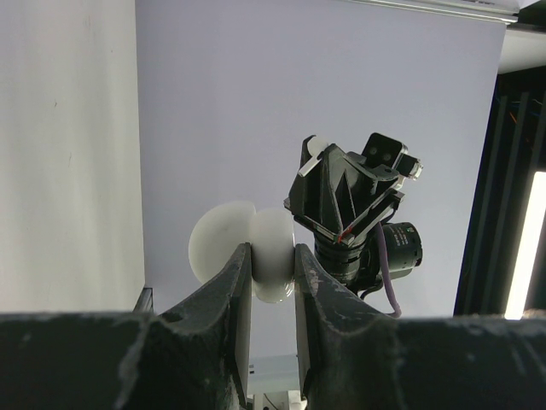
Which is at a greater distance from the camera, the point at <456, 215> or the point at <482, 260>?
point at <482, 260>
Would you say the point at <515, 271> or the point at <468, 251> is farther from the camera?
point at <468, 251>
The point at <0, 263> — depth (feet)? Number only.
0.8
farther from camera: the point at <500, 201> or the point at <160, 230>?
point at <500, 201>
